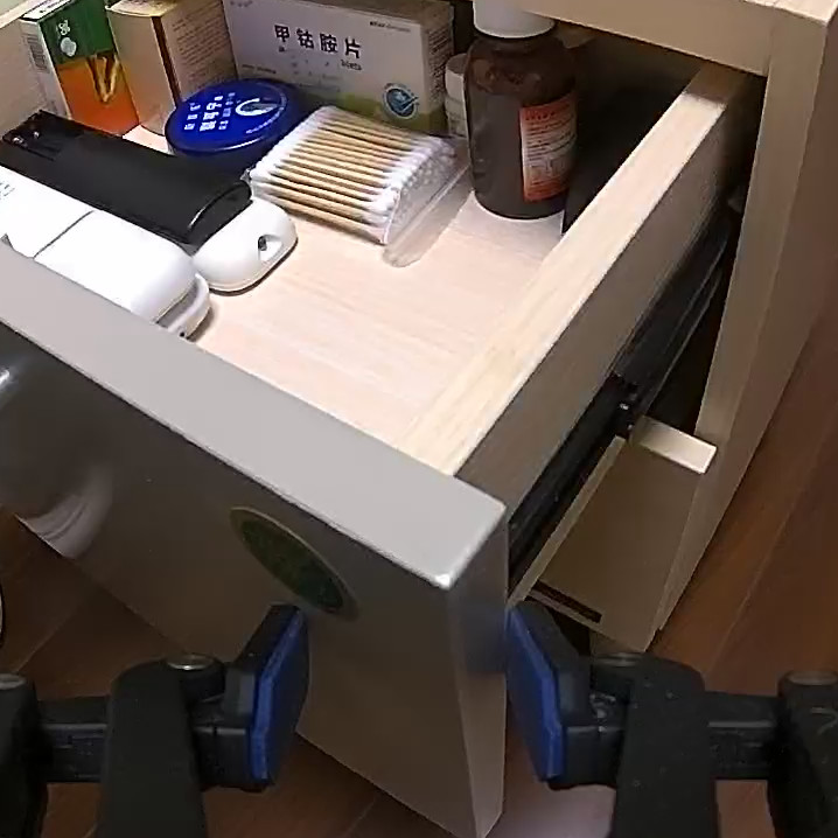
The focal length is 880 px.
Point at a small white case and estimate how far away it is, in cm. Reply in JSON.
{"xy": [249, 246], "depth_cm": 32.4}
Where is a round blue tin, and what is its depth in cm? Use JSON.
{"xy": [237, 118], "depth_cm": 36.0}
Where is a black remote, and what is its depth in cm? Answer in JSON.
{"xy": [132, 176], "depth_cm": 33.6}
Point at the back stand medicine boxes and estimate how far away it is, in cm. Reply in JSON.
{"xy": [348, 42], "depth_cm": 33.7}
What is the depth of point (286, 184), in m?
0.342
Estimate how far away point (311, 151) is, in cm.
35.1
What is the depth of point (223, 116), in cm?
36.1
